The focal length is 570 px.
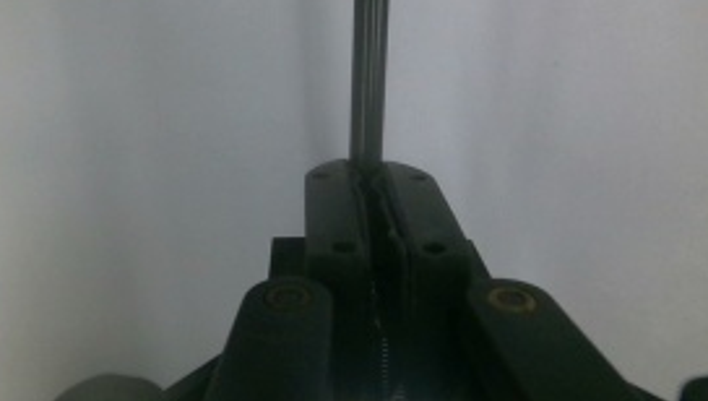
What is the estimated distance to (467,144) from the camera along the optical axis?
160 millimetres

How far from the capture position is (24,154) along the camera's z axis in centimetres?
16.2

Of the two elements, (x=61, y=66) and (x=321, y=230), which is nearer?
(x=321, y=230)

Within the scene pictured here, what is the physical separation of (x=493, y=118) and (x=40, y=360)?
0.507 feet

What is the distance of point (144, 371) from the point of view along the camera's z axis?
170 millimetres

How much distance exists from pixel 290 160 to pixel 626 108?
0.093m

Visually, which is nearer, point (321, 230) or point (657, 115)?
point (321, 230)

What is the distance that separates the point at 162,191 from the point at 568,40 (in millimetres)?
122

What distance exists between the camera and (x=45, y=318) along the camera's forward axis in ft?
0.553

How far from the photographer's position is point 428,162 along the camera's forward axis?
0.161m

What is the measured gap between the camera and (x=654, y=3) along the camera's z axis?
0.155 metres

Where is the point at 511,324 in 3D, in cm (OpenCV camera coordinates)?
(1.8, 1.5, 6.9)

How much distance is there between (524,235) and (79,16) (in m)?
0.143

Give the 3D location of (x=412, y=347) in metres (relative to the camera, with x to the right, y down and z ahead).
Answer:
(0.008, 0.021, 0.082)

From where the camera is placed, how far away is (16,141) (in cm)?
16.2

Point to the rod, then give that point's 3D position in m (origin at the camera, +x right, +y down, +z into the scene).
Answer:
(368, 19), at (0.002, -0.031, 0.096)

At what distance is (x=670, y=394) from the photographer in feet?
0.552

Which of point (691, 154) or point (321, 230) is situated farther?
point (691, 154)
